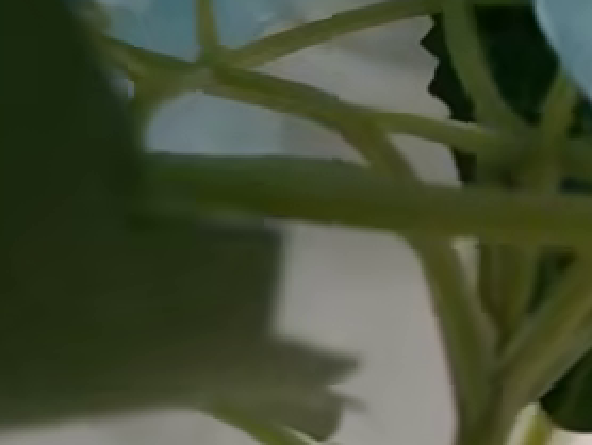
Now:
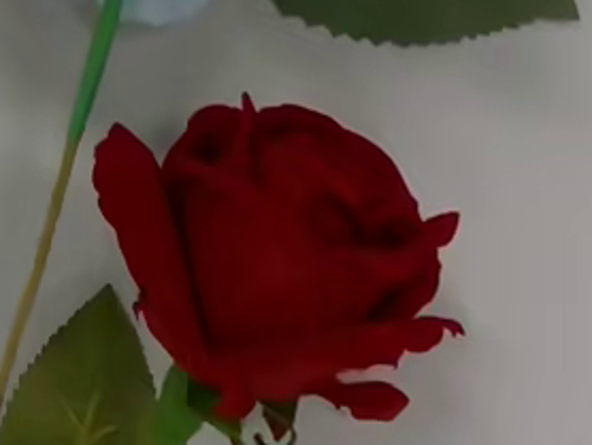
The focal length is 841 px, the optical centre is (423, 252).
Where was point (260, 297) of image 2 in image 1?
out of view
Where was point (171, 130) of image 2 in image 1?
out of view
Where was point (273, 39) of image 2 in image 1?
out of view
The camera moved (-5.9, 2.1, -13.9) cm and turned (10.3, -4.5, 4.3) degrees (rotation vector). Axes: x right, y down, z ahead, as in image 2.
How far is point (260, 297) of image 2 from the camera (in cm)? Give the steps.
In image 1: out of view, so can't triangulate
Estimated depth ≈ 16.1 cm
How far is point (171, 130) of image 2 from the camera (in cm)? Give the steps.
In image 1: out of view, so can't triangulate
Estimated depth ≈ 22.7 cm
